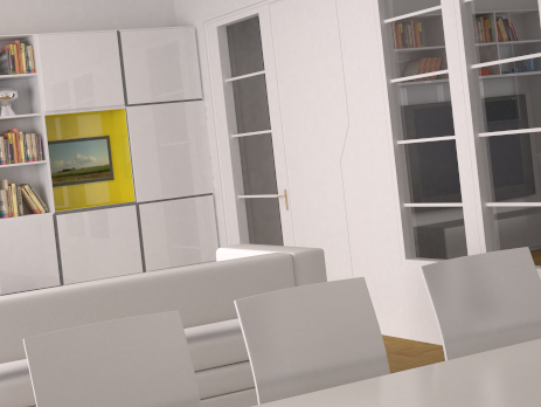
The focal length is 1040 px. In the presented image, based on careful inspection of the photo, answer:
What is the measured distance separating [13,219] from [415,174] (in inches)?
130

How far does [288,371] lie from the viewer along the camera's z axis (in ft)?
10.3

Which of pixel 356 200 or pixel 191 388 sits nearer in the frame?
pixel 191 388

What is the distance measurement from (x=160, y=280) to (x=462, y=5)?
8.89 ft

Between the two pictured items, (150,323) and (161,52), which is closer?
(150,323)

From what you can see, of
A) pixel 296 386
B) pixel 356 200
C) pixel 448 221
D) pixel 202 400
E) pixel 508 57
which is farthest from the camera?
pixel 356 200

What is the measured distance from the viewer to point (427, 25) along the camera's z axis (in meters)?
6.52

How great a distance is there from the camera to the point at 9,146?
8200 mm

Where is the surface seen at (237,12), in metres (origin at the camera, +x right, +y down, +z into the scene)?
(-0.26, -1.54, 8.33)

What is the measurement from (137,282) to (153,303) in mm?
123

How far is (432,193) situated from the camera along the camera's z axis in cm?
668

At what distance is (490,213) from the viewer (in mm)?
6264

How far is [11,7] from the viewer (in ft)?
28.0

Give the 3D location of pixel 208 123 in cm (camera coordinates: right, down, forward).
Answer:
(-54, -70, 902)

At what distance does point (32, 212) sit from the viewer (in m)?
8.47

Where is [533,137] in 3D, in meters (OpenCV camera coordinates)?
(1.45, -0.37, 5.90)

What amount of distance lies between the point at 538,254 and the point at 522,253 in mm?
2360

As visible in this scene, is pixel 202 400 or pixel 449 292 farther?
pixel 202 400

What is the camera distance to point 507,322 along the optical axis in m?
3.60

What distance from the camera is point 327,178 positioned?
7.57m

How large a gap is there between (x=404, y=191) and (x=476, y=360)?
4.00 m

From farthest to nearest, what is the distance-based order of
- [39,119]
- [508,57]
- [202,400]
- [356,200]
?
[39,119] → [356,200] → [508,57] → [202,400]

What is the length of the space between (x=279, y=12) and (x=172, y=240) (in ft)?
7.34
